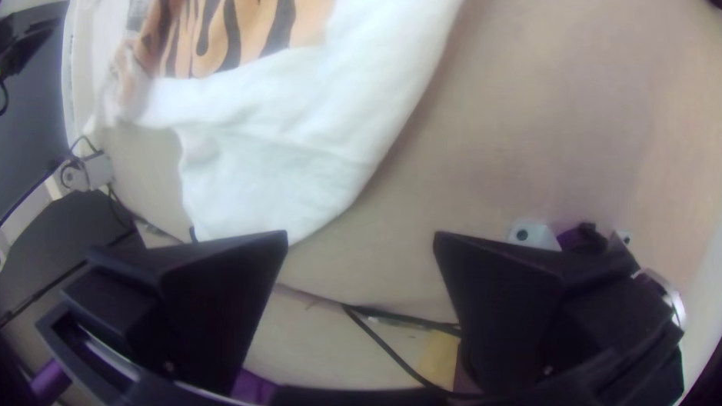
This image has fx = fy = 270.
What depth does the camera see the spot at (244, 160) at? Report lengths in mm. 169 mm
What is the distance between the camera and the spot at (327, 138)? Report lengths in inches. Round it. 5 in
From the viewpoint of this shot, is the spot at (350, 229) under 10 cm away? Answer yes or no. no
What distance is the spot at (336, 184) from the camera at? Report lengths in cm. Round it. 16 cm
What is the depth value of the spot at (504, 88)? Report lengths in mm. 117 mm
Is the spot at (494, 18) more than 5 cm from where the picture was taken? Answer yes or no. yes
